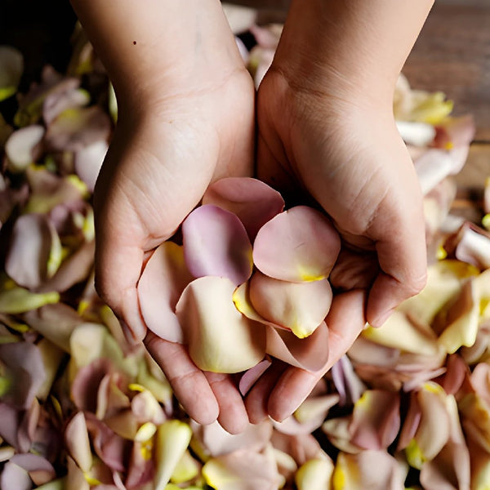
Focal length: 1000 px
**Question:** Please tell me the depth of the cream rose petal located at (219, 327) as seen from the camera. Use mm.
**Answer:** Approximately 464 mm.

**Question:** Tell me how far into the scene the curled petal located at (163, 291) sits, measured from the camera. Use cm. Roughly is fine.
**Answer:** Approximately 48 cm.

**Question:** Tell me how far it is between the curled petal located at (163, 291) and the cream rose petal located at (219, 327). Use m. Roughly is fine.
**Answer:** Approximately 0.03 m.

